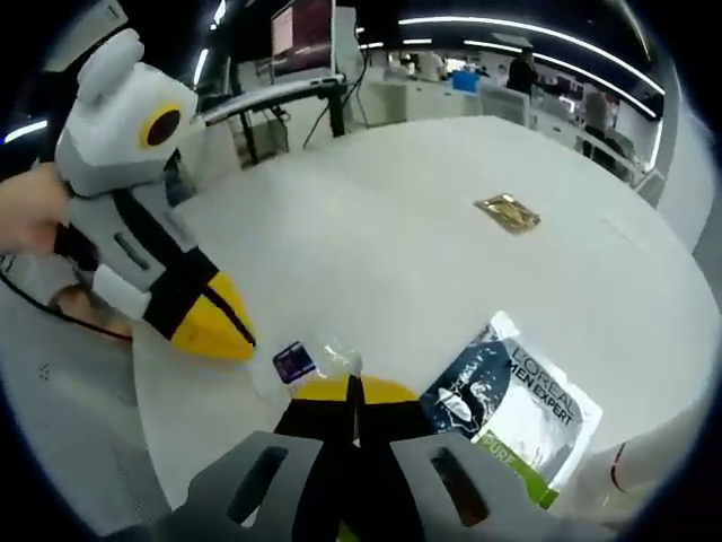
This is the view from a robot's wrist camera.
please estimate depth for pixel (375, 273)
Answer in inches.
7.0 inches

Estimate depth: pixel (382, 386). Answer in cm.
9.3 centimetres

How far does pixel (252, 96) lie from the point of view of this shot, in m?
0.332 metres

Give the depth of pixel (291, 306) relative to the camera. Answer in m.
0.163 metres

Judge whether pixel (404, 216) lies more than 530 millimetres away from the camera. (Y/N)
N

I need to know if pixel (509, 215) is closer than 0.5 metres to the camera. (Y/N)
Y

